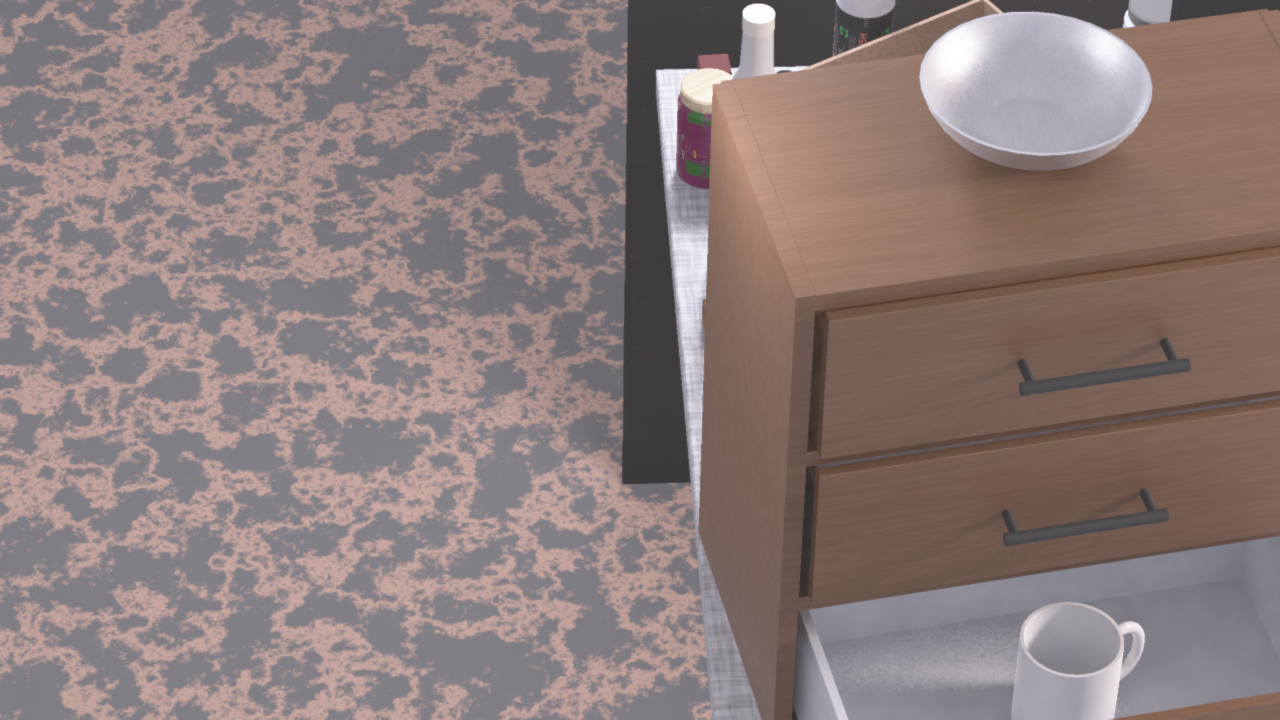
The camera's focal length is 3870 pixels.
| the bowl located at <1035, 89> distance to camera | 317 centimeters |
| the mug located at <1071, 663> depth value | 335 centimeters |
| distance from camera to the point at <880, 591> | 321 centimeters |
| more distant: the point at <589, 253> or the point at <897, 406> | The point at <589, 253> |
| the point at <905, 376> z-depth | 305 centimeters |
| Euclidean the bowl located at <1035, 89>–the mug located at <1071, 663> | 52 centimeters |
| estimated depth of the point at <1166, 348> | 308 centimeters |
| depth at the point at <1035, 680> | 326 centimeters |
